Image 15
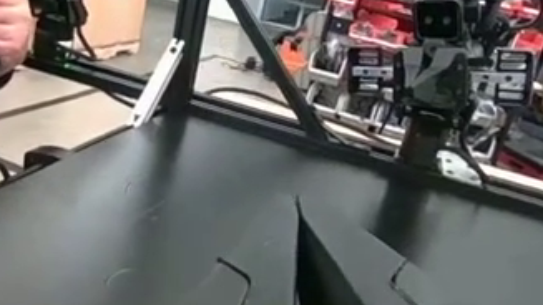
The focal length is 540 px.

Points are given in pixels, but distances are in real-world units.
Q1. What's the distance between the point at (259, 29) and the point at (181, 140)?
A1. 17.9 cm.

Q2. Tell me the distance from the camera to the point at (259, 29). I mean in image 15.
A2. 70.0 cm.

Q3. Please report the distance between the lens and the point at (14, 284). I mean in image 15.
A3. 36.5 cm.

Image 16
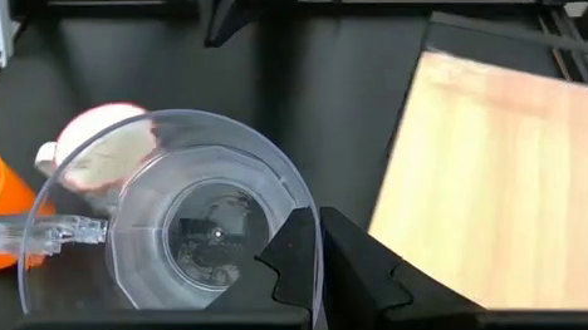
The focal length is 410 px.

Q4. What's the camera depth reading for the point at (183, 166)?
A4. 16.0 cm.

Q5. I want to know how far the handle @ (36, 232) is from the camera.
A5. 12.7 cm.

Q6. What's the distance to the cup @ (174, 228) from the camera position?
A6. 16.0 cm.

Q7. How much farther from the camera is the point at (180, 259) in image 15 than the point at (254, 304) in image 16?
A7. 38.5 cm.

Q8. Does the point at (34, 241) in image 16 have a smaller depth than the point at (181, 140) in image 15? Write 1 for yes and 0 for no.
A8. 1

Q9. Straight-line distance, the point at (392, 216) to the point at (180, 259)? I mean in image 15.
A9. 26.0 cm.

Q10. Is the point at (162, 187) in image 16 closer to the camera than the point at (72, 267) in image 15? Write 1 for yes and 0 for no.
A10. 1

